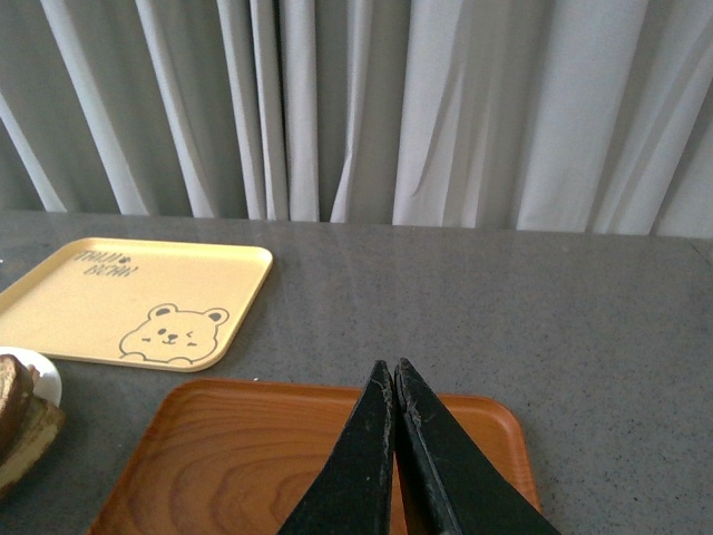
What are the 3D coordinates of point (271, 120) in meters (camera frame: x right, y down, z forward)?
(-0.116, -0.207, 0.604)

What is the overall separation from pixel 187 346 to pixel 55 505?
17.2cm

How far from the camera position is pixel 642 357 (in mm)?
434

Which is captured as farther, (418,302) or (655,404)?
(418,302)

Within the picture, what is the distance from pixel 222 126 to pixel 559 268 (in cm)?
51.0

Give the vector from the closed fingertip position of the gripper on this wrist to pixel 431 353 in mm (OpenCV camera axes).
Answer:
(67, 59, 344)

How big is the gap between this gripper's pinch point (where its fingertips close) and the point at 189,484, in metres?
0.299

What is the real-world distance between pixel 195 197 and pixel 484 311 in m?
0.474

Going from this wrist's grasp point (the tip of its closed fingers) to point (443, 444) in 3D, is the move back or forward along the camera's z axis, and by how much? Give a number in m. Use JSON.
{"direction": "back", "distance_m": 0.029}

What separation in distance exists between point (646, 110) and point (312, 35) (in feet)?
1.352

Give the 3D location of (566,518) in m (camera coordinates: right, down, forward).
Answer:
(0.146, 0.171, 0.306)

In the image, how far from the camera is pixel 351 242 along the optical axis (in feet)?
2.075

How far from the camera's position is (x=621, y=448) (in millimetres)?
350

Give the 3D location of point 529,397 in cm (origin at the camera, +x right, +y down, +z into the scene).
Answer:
(15.5, 11.1, 39.5)

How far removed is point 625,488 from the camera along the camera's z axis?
323 mm

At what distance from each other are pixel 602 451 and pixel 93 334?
1.650 ft

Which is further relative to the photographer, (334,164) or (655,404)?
(334,164)

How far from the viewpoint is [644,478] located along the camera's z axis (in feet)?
1.080

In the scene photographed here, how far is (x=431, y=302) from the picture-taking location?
51.2cm

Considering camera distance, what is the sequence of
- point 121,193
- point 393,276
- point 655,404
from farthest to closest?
point 121,193 > point 393,276 > point 655,404

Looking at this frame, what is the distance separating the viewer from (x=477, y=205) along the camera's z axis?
63.6cm

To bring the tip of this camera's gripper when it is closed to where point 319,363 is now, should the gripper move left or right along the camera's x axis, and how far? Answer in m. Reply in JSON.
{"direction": "left", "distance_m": 0.044}

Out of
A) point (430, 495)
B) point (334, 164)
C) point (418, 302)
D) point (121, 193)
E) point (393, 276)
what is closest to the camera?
point (430, 495)

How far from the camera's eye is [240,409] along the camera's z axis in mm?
388

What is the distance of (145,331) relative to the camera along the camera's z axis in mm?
481

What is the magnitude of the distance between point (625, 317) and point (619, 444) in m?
0.181
